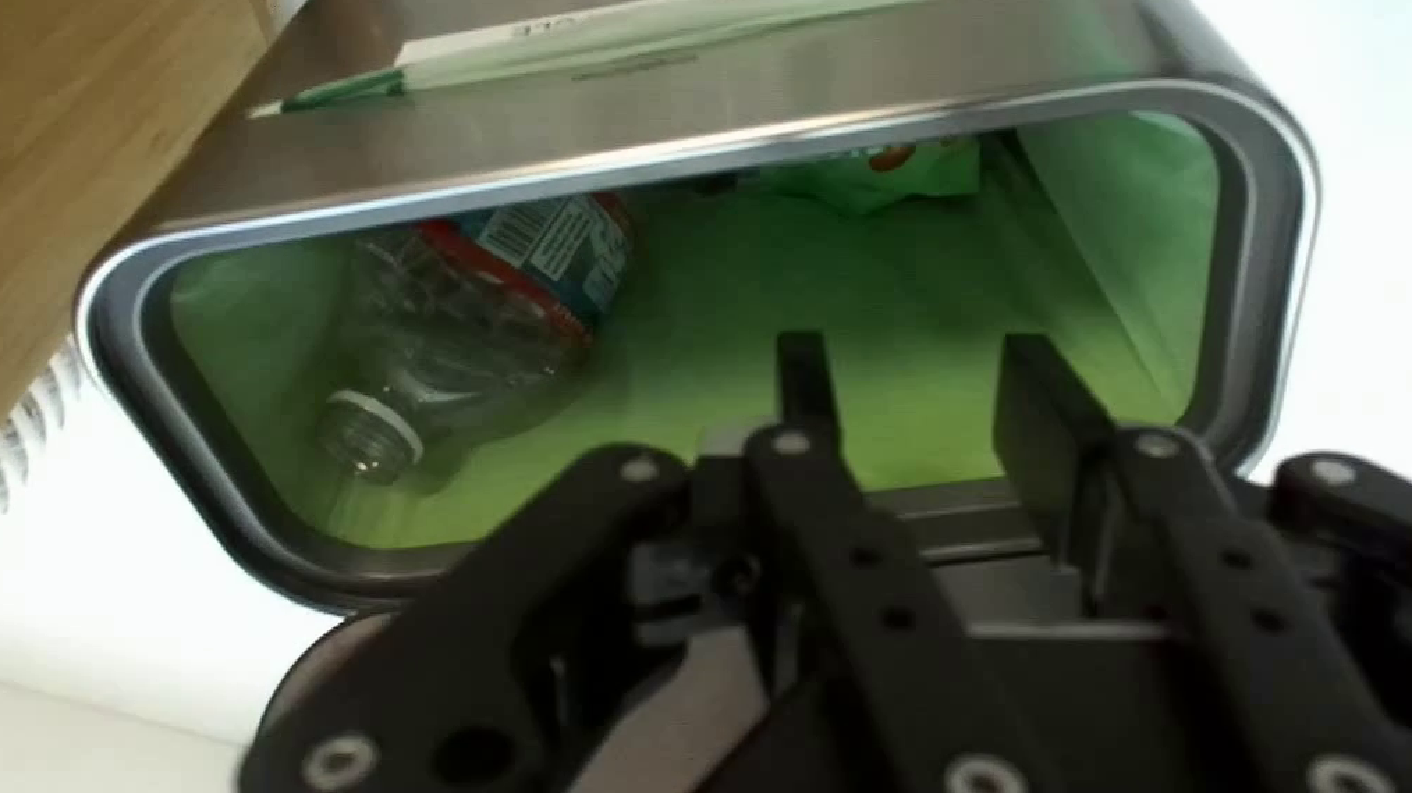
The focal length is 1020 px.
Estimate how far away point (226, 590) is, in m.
0.646
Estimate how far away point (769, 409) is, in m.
0.273
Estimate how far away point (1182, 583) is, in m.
0.094
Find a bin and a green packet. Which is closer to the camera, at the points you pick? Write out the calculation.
Bin: pixel (801, 77), depth ≈ 18.9 cm
Green packet: pixel (890, 177), depth ≈ 33.0 cm
Comparison: 18.9 < 33.0
Closer: bin
